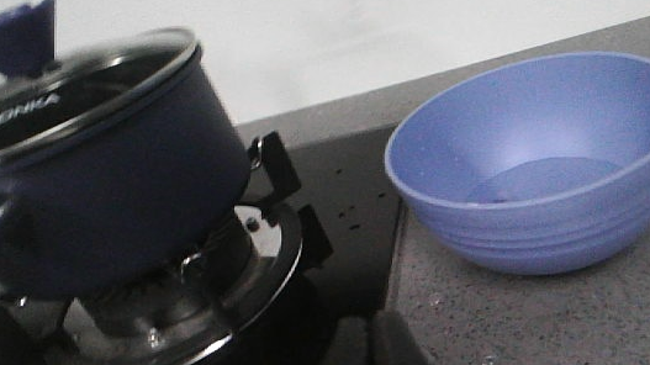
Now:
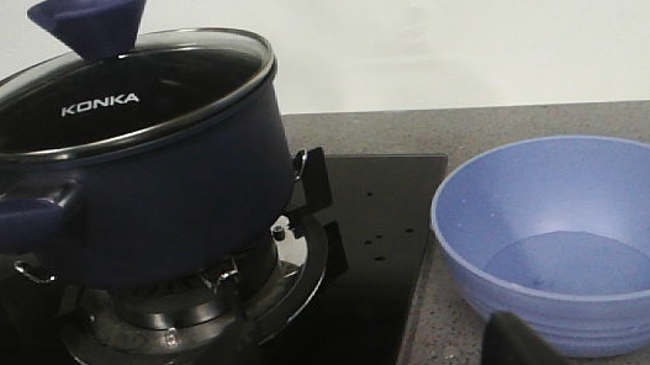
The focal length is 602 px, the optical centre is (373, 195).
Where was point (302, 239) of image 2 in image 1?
[277, 226]
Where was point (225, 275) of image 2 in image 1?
[186, 261]
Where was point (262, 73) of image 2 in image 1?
[182, 56]
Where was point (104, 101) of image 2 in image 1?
[24, 108]
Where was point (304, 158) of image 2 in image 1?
[259, 145]
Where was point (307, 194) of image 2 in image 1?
[273, 181]
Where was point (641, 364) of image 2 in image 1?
[626, 267]
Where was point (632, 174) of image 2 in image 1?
[584, 86]
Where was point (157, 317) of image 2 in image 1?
[136, 322]
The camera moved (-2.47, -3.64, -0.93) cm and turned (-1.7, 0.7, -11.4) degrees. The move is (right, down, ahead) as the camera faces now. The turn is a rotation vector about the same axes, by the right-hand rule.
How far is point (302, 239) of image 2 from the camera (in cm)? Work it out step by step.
In image 1: (277, 226)
Lens distortion: small
Corrected for the turn = (277, 226) rotated by (1.7, -0.7, 11.4) degrees = (267, 188)
Disparity in y = 188 - 239 = -51 px
Pixels from centre = 188 - 195 = -7 px
Depth = (focal length * move down - pixels from centre * move ahead) / disparity = (602 * (-3.64) - (-7) * (-0.93)) / (-51) = (-2191.28 - 6.51) / (-51) = -2197.79 / (-51) = 43.1 cm
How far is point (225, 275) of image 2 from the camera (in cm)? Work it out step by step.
In image 1: (186, 261)
Lens distortion: small
Corrected for the turn = (186, 261) rotated by (1.7, -0.7, 11.4) degrees = (171, 204)
Disparity in y = 204 - 275 = -71 px
Pixels from centre = 204 - 195 = 9 px
Depth = (focal length * move down - pixels from centre * move ahead) / disparity = (602 * (-3.64) - 9 * (-0.93)) / (-71) = (-2191.28 - (-8.37)) / (-71) = -2182.91 / (-71) = 30.7 cm
